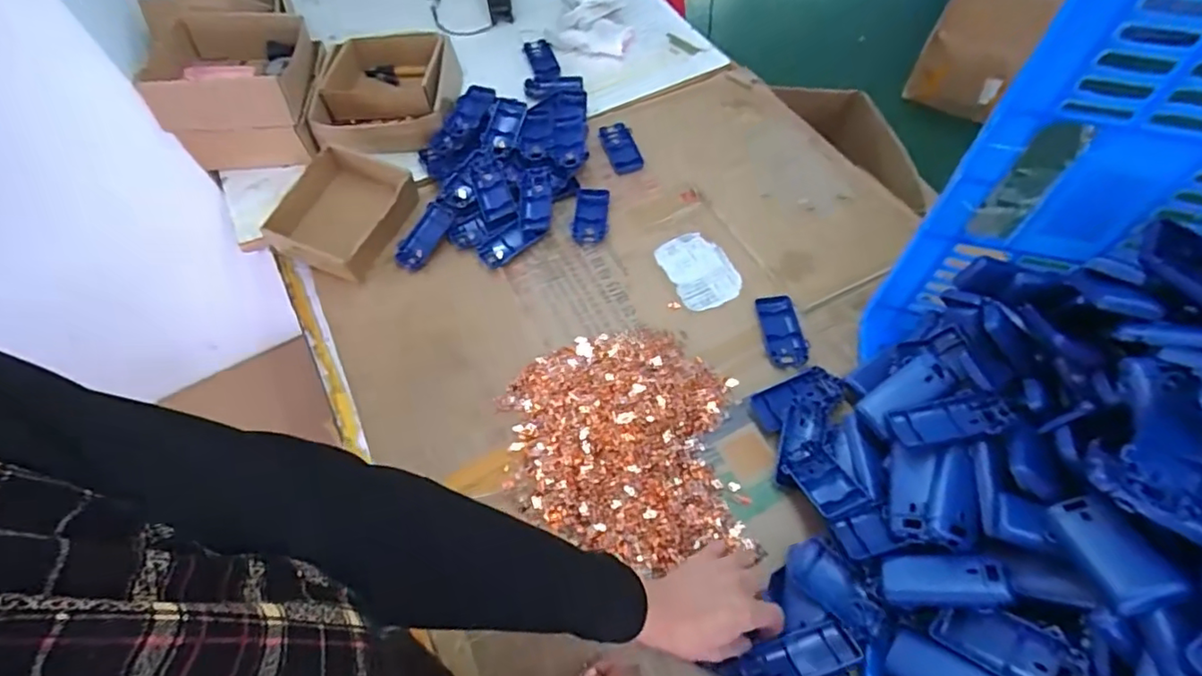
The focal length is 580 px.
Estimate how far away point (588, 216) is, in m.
0.79
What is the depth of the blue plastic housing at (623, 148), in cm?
86.2
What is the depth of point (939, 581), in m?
0.46
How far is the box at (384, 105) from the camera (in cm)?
86.8
